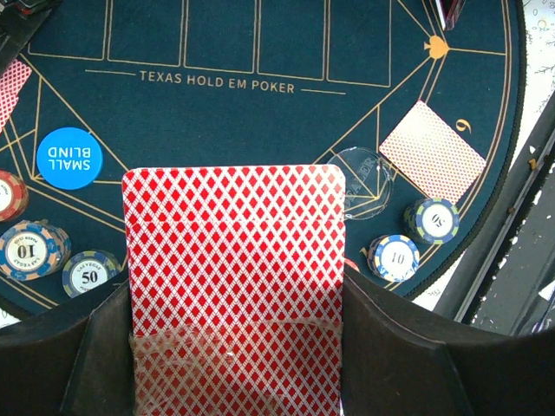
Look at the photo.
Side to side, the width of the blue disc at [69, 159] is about 2.0 inches.
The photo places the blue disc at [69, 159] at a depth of 11.6 inches.
